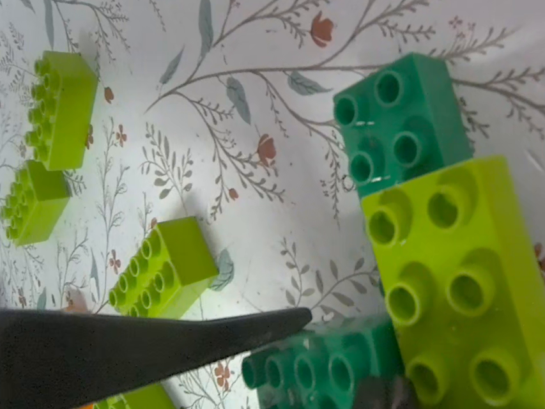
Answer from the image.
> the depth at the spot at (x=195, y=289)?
22.5 cm
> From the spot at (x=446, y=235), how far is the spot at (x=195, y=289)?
15.9 cm
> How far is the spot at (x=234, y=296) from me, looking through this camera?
21.8 cm
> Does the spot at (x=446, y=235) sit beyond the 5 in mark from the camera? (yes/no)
No
